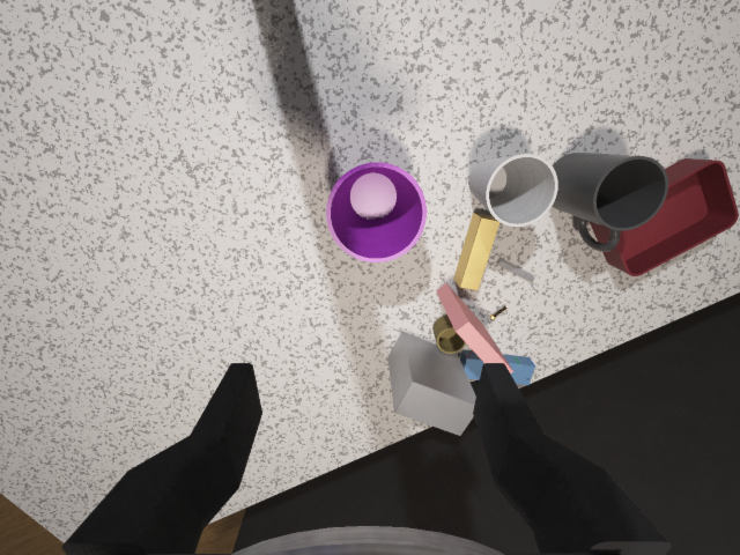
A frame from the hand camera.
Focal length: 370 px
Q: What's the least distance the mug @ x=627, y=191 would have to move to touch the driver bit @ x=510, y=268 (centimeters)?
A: 7.9
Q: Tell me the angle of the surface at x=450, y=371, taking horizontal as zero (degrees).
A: 90
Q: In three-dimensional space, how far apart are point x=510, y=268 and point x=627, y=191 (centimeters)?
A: 16.0
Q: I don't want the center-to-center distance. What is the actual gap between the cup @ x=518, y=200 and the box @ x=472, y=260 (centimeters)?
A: 1.4
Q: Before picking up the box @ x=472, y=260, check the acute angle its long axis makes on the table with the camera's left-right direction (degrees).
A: 79
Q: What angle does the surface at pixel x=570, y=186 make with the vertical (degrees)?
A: 0
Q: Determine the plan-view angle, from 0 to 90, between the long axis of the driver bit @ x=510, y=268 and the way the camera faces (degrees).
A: 60
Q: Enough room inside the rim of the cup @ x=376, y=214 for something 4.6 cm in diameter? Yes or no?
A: Yes
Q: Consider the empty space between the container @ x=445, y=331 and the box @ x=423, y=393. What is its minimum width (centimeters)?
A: 1.1
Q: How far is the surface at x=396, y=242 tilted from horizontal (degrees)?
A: 83
